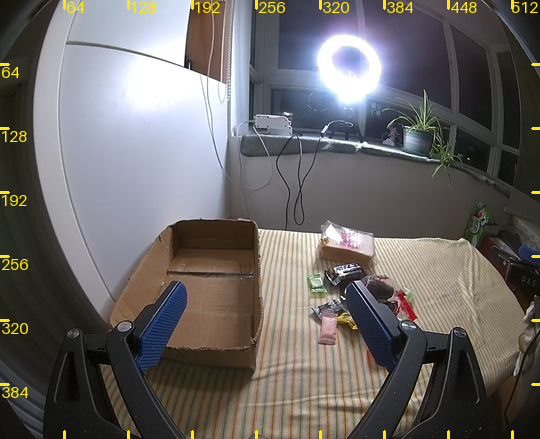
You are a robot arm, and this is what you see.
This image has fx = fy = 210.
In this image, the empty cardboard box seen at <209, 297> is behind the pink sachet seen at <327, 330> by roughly 53 millimeters.
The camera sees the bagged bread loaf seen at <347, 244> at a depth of 371 millimeters.
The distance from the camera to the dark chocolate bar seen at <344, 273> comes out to 324 millimeters.
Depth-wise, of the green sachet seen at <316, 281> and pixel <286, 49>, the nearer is the green sachet seen at <316, 281>.
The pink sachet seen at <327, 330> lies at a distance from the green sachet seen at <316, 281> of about 99 millimeters.
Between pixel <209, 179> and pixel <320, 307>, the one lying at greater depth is pixel <209, 179>.
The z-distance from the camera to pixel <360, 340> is 223 millimeters.
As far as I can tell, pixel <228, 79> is 601 millimeters from the camera.
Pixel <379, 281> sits 252 millimeters from the camera.
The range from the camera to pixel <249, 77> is 997 millimeters.
